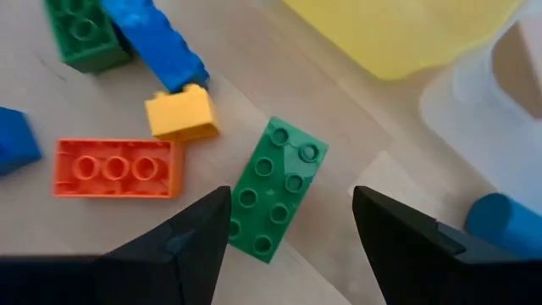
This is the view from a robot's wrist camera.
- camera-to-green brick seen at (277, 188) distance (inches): 5.2
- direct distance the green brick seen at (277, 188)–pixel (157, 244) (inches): 3.0
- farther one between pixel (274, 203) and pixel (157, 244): pixel (274, 203)
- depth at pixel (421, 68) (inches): 7.2
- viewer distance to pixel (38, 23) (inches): 7.1
